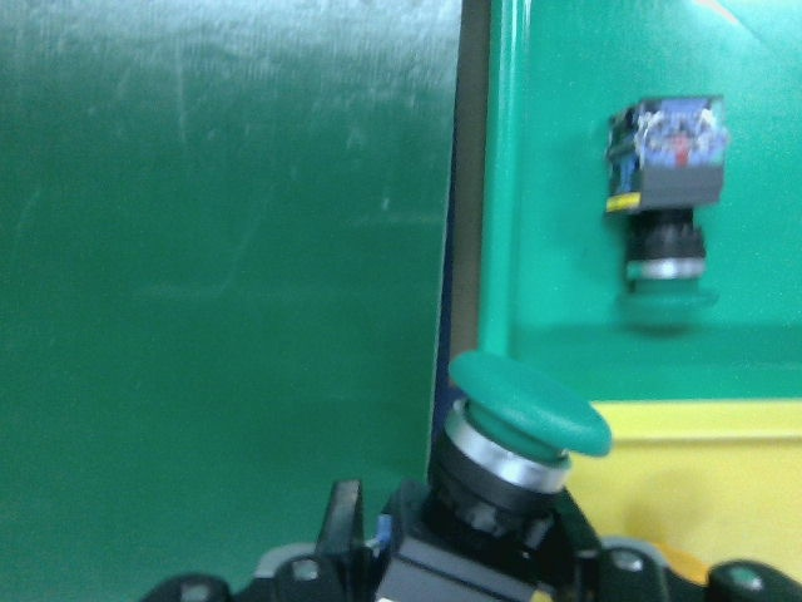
Give an estimate of the overall length of the green-capped button. Reply in plain English.
Answer: Around 4.0 centimeters, longest side.
